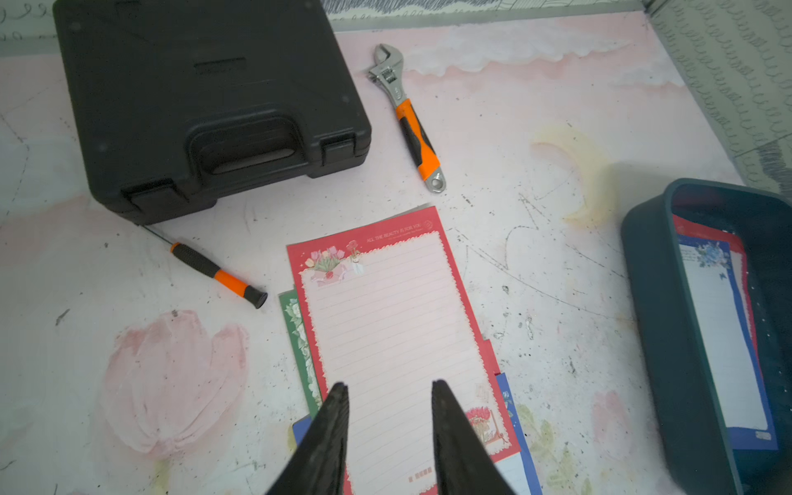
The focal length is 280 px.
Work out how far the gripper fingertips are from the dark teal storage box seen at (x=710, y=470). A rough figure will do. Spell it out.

Three hundred eighty-two millimetres.

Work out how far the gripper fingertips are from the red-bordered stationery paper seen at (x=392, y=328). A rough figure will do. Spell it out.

One hundred ninety-two millimetres.

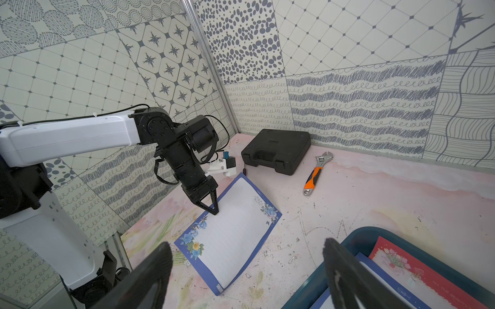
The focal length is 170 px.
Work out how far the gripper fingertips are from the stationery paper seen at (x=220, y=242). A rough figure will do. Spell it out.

Three hundred eighty-five millimetres.

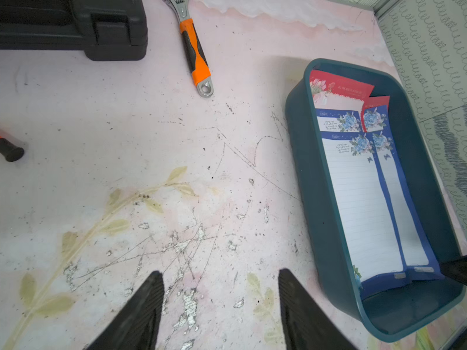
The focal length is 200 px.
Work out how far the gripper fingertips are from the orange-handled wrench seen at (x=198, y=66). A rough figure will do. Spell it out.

Two hundred sixty-eight millimetres.

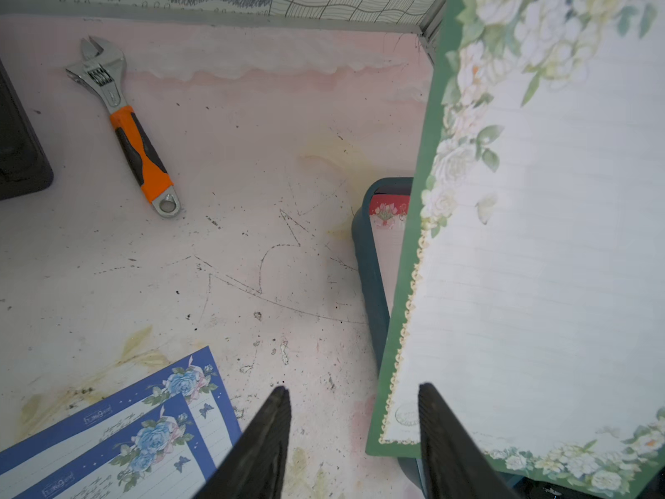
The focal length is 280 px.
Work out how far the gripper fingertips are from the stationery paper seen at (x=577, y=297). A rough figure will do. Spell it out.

One hundred twenty-three millimetres.

